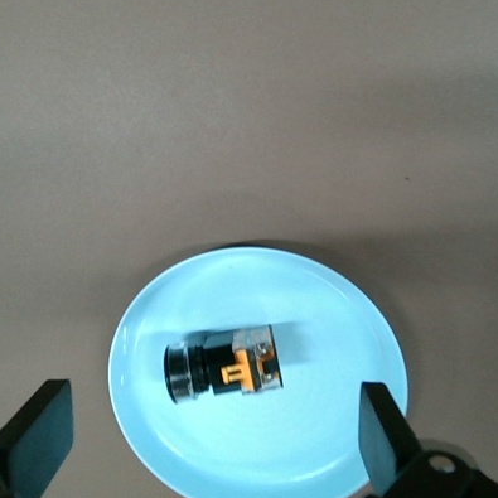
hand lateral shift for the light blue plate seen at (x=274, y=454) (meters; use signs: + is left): -0.029
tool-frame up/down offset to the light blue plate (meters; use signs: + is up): -0.106
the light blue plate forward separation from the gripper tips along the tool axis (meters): 0.152
